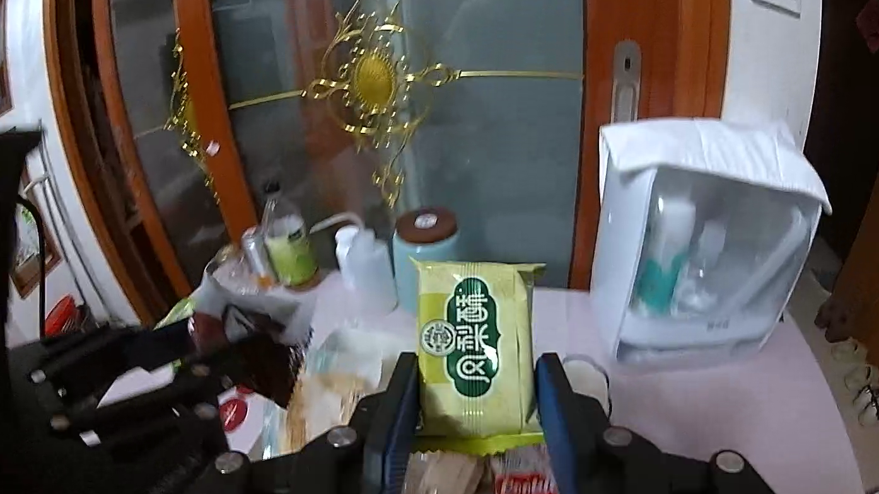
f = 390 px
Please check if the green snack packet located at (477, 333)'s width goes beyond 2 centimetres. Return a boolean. true
